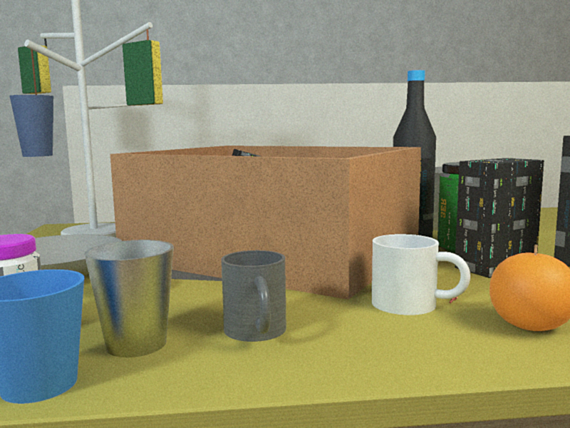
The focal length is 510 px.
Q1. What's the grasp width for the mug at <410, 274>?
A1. 106 millimeters

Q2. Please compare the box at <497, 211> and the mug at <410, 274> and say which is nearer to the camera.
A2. The mug

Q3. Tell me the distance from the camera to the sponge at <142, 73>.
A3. 880 millimeters

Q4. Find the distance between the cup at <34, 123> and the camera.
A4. 902 millimeters

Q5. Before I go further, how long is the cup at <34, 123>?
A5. 107 millimeters

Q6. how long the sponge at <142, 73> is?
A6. 107 millimeters

